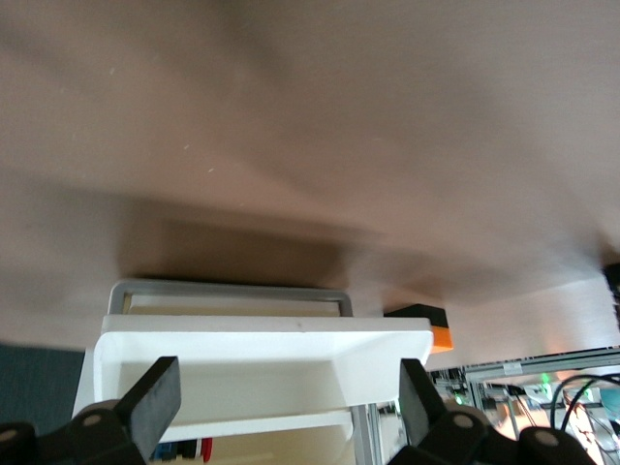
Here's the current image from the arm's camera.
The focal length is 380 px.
Compute the depth of the drawer located at (263, 372) in camera coordinates. Use inches. Format: JSON
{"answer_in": 16.9}
Tell me how far into the scene the surface at (275, 54) sits, measured from the camera. Use inches. Format: JSON
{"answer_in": 6.7}
please estimate depth for the surface at (260, 228)
Use inches. Format: JSON
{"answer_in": 12.7}
Length of the straight line joining the surface at (394, 139) and the drawer located at (263, 372) in inches? Format: JSON
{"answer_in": 12.4}
Who is nearer to the camera, the surface at (173, 271) or the surface at (483, 294)? Format: JSON
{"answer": "surface at (173, 271)"}
Find the depth of the surface at (394, 139). Use inches. Format: JSON
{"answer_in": 9.0}
